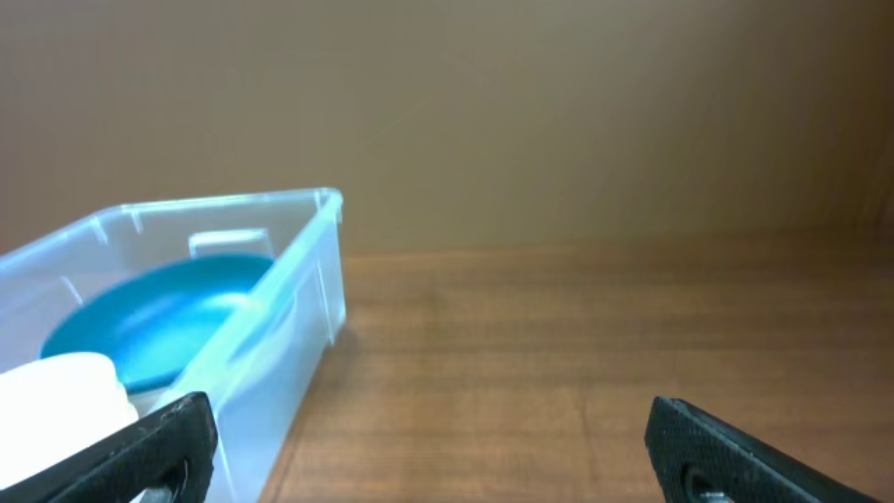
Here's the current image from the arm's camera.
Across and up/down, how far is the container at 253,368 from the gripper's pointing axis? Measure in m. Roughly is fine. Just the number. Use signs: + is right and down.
[-0.12, 0.11]

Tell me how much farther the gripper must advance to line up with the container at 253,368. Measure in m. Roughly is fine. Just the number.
0.15

